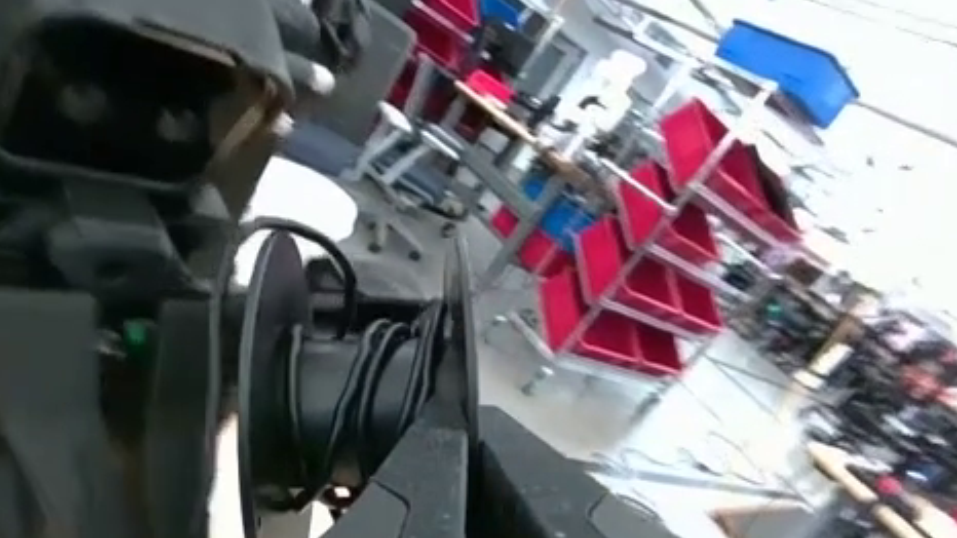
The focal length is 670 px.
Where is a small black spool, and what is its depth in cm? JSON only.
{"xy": [335, 391], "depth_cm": 12.5}
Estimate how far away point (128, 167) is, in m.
0.14
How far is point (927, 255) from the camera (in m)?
4.19
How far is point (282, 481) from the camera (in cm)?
11.9
